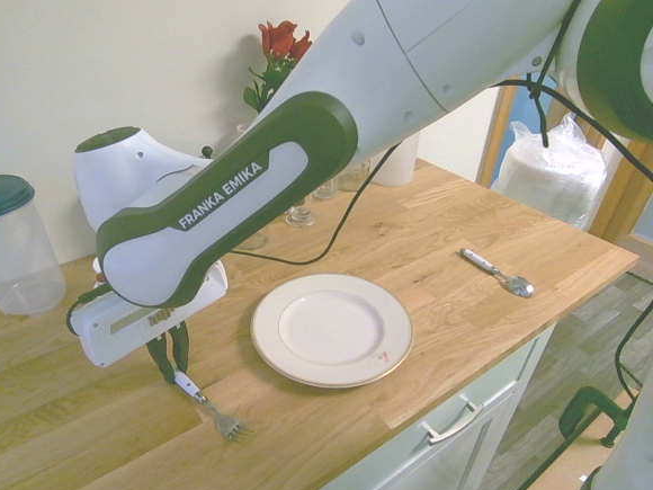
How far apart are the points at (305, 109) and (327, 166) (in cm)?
4.0
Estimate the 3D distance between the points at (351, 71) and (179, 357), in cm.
46.1
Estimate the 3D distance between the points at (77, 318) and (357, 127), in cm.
37.6
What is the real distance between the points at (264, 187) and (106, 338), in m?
0.311
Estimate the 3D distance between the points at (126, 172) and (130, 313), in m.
0.179
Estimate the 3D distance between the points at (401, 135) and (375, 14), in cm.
8.3
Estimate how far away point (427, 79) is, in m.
0.309
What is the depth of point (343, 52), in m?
0.298
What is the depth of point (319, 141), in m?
0.299
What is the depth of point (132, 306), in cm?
52.5
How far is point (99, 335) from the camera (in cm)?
50.7
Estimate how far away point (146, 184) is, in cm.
44.6
